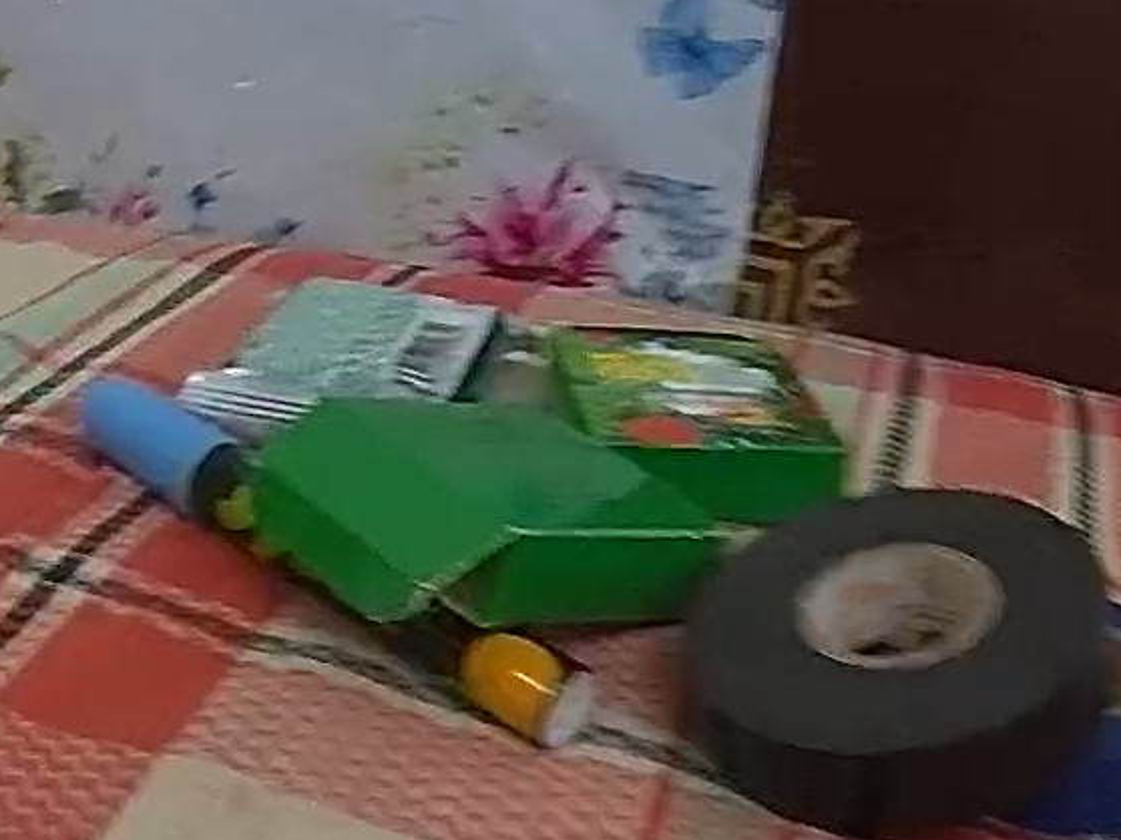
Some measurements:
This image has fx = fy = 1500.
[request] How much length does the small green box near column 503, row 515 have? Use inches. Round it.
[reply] It's about 3 inches long.
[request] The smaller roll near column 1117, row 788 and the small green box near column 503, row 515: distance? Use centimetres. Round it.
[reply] Roughly 11 centimetres in a straight line.
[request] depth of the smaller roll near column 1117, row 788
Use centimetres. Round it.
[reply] It's about 24 centimetres away.
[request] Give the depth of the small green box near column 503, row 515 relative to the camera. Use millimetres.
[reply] Its depth is about 246 millimetres.
